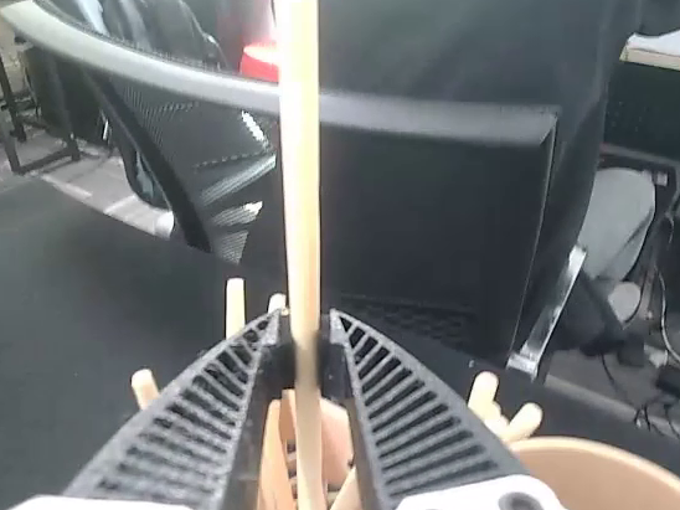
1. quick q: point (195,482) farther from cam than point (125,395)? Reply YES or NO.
NO.
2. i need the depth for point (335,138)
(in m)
0.375
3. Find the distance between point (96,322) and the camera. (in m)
0.442
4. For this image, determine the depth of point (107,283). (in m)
0.480
